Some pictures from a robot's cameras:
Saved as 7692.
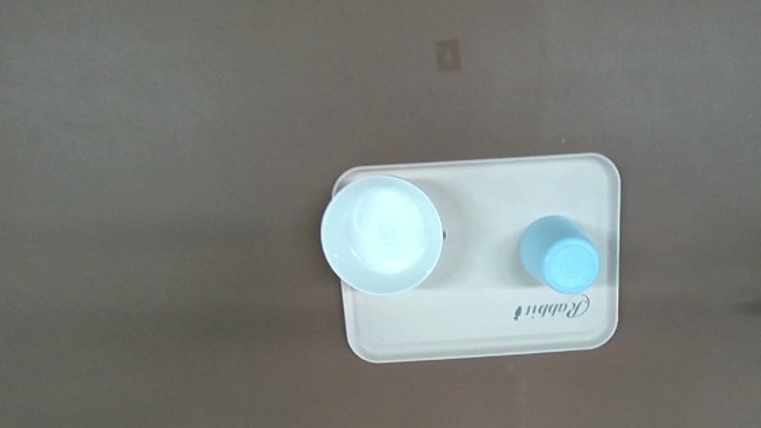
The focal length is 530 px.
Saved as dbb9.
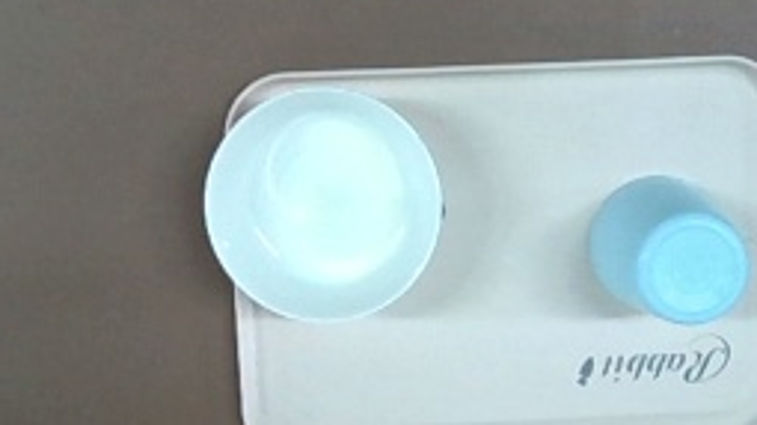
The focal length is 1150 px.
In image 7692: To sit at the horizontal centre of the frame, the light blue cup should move left.
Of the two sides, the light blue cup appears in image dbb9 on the right.
